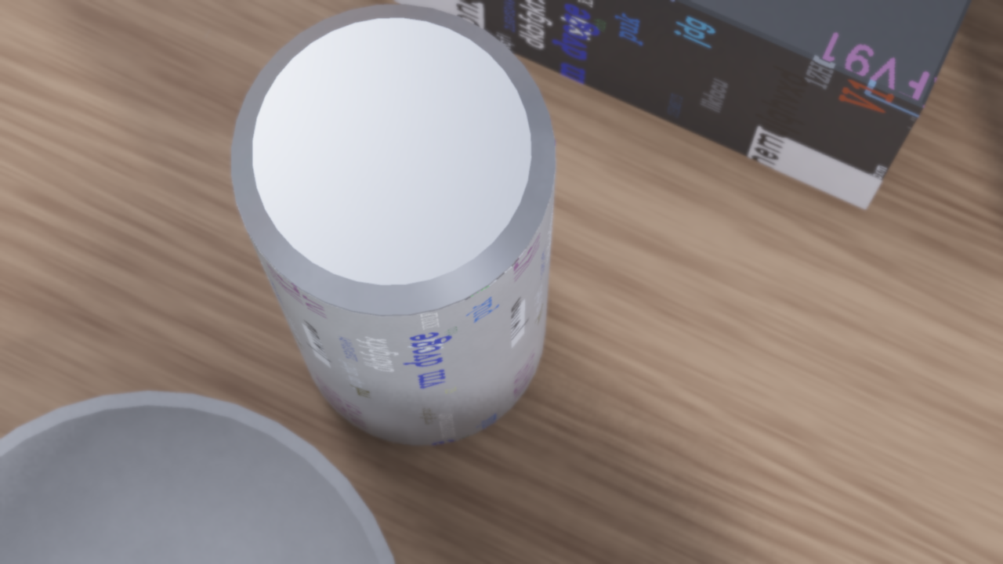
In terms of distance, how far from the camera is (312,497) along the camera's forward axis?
0.464m

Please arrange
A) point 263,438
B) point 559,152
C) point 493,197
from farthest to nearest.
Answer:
1. point 559,152
2. point 263,438
3. point 493,197

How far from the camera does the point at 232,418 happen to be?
0.461 meters

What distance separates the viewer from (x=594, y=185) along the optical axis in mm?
498

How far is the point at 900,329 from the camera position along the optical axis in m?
0.490

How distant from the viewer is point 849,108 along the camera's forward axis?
0.443 meters

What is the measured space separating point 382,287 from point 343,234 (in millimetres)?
11

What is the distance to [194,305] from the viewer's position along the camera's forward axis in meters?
0.492

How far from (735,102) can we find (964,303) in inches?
2.81

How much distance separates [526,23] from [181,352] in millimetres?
104

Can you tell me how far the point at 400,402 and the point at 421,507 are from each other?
0.184 ft

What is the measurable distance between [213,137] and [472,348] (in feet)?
0.419

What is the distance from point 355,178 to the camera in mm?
359

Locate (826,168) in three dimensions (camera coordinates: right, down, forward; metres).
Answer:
(0.070, -0.025, 0.482)

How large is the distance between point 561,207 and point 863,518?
95 mm

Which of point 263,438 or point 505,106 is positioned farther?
point 263,438

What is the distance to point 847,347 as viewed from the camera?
1.605ft

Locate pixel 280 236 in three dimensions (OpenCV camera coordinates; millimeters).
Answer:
(-35, -7, 357)

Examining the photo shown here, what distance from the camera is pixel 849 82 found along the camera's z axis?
16.96 inches

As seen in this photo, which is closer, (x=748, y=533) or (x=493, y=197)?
(x=493, y=197)

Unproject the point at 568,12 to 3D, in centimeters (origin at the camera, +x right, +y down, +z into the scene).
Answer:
(1.4, -5.6, 46.4)

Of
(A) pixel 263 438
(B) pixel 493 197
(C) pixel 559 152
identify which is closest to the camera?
(B) pixel 493 197
